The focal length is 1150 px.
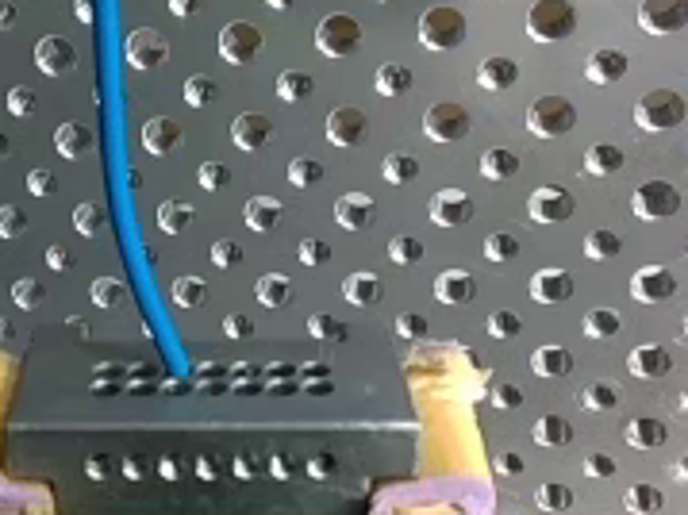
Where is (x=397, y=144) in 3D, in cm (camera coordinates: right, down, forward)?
(1.1, -2.4, 24.2)

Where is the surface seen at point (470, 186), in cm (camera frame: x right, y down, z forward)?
(2.6, -1.5, 24.6)

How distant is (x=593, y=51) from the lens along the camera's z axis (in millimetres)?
228

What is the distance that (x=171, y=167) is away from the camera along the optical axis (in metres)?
0.249

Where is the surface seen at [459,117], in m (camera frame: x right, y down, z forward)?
(0.024, -0.029, 0.244)

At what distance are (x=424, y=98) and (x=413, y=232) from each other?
0.032m

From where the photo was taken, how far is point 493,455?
0.283 metres

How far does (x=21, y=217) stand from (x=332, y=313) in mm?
76

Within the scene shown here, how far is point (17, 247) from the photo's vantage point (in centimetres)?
26.4

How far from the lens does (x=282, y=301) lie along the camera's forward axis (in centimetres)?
26.7

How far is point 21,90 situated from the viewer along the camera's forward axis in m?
0.243

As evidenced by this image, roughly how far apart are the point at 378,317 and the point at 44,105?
0.089 meters

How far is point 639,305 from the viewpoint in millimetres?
257

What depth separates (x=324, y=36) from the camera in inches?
9.19

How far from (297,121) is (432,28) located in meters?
0.033

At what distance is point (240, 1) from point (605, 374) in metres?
0.116

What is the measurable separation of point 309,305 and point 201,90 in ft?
0.184

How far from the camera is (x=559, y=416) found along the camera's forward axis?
0.275 metres
